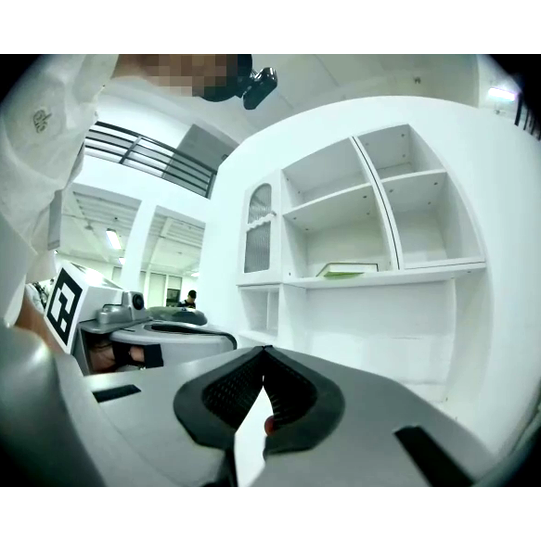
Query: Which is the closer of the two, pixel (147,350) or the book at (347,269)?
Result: pixel (147,350)
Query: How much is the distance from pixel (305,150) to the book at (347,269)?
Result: around 107.2 centimetres
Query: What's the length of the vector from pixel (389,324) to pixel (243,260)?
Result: around 74.1 centimetres
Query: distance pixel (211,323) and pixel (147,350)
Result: around 153.9 centimetres
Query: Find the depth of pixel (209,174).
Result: around 228.6 centimetres
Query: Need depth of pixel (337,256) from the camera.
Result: around 65.4 centimetres
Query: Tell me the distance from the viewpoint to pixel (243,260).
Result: around 72.8 centimetres
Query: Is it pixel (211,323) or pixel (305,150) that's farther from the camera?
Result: pixel (211,323)
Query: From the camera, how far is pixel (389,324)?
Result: around 46.4 centimetres
